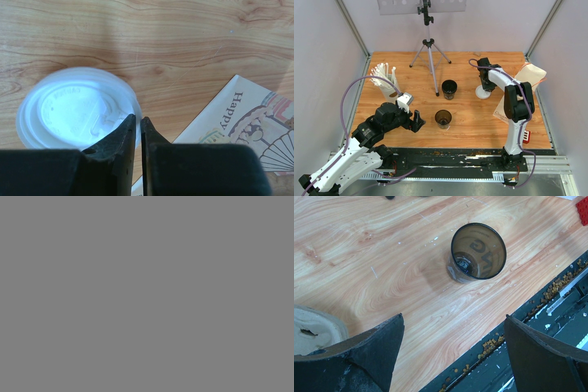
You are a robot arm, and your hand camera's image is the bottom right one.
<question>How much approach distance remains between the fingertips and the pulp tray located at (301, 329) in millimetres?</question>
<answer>In the gripper's forward direction, the gap from the tips to the pulp tray located at (301, 329) measures 34 millimetres.</answer>
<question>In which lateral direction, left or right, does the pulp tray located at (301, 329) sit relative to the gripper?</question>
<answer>To center on the pulp tray located at (301, 329), the arm must translate left.</answer>
